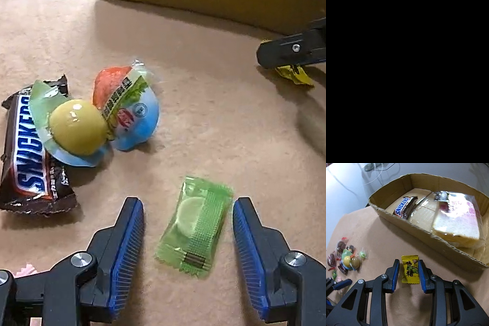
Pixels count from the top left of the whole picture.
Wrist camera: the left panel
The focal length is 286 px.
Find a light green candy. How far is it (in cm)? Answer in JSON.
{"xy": [195, 226], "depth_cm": 12.2}
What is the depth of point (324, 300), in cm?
5.5
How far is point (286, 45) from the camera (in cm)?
16.7
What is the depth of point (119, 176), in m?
0.14
